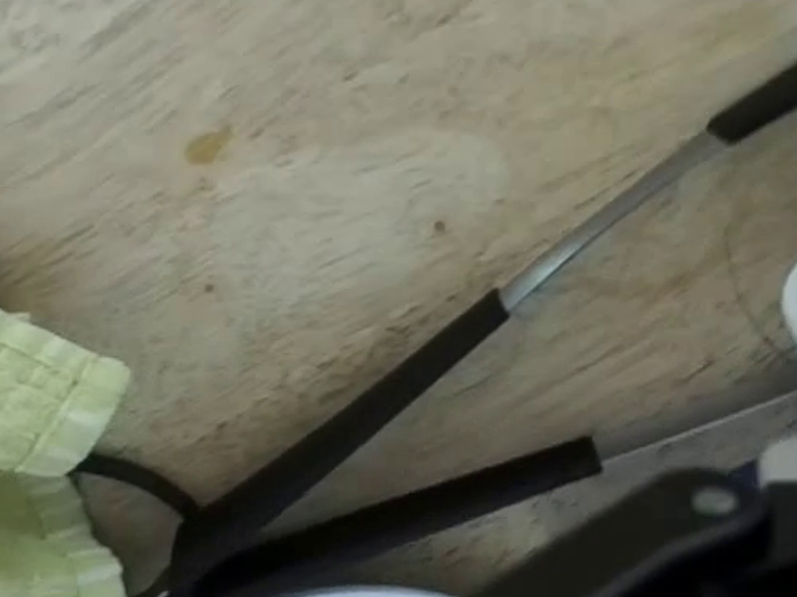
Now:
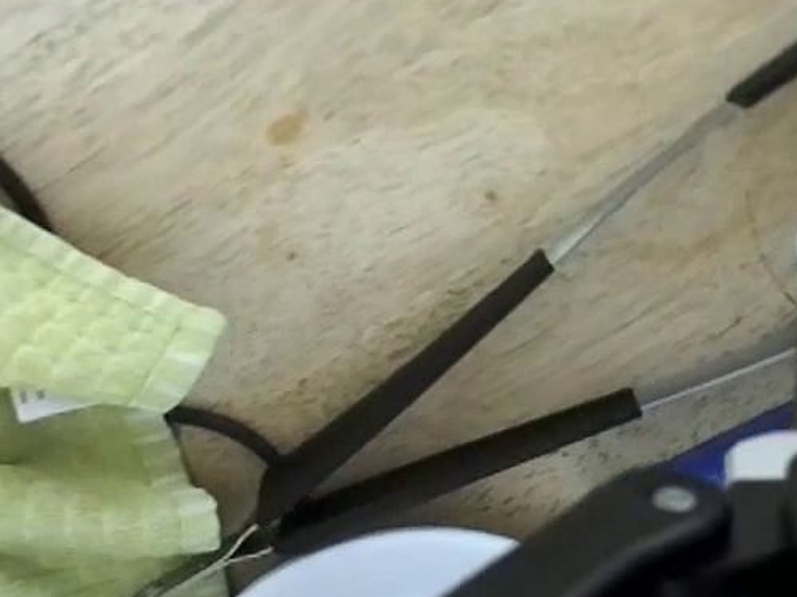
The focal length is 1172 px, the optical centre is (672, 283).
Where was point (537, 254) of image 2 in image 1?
[491, 294]
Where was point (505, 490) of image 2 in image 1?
[448, 541]
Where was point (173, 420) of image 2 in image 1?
[72, 472]
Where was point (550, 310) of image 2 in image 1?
[503, 351]
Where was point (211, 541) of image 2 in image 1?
out of view
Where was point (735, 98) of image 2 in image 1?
[719, 129]
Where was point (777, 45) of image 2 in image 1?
[767, 71]
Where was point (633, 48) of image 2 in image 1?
[607, 70]
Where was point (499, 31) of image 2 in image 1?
[456, 46]
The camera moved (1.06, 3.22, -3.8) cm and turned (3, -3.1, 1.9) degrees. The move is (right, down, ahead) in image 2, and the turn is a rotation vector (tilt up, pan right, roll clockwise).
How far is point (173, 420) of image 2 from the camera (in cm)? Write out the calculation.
Same point in image 1: (72, 472)
Lens distortion: small
Corrected for the turn = (72, 472) rotated by (-3, 3.1, -1.9) degrees = (152, 548)
Disparity in y = 548 - 420 = 128 px
Pixels from centre = 548 - 283 = 265 px
Depth = (focal length * move down - pixels from centre * move ahead) / disparity = (1172 * 3.22 - 265 * (-3.8)) / 128 = (3773.84 - (-1007)) / 128 = 4780.84 / 128 = 37.4 cm
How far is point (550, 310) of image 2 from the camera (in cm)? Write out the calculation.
Same point in image 1: (503, 351)
Lens distortion: small
Corrected for the turn = (503, 351) rotated by (-3, 3.1, -1.9) degrees = (570, 417)
Disparity in y = 417 - 310 = 107 px
Pixels from centre = 417 - 283 = 134 px
Depth = (focal length * move down - pixels from centre * move ahead) / disparity = (1172 * 3.22 - 134 * (-3.8)) / 107 = (3773.84 - (-509.2)) / 107 = 4283.04 / 107 = 40.0 cm
